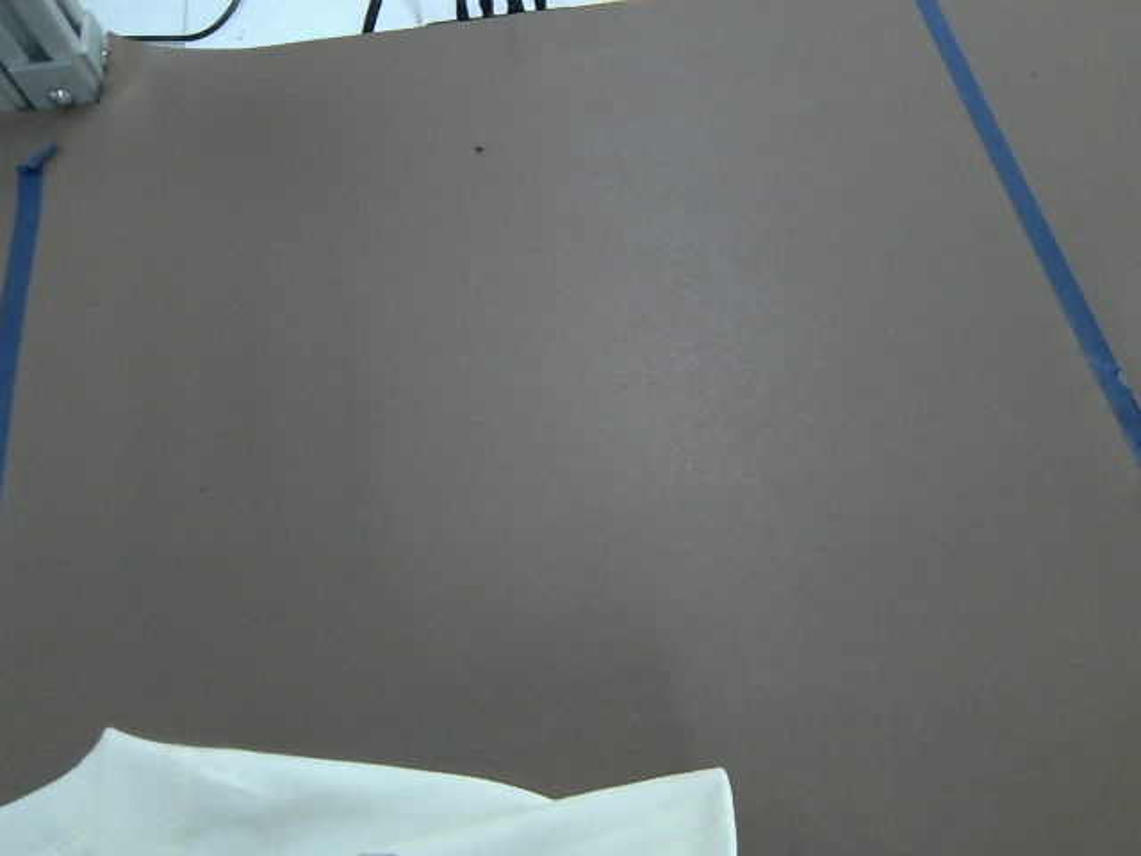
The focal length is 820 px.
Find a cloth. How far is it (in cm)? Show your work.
Position in the image: (139, 798)
Edge pixels: (34, 792), (730, 792)
Size in the image = 730 − 34 = 696 px
Real size ≈ 20.4 cm
Distance from the camera = focal length × real size ÷ size in the image = 820 × 20.4 ÷ 696 = 24.0 cm
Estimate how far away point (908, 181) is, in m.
0.34
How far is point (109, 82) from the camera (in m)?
0.36
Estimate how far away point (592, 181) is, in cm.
34.0
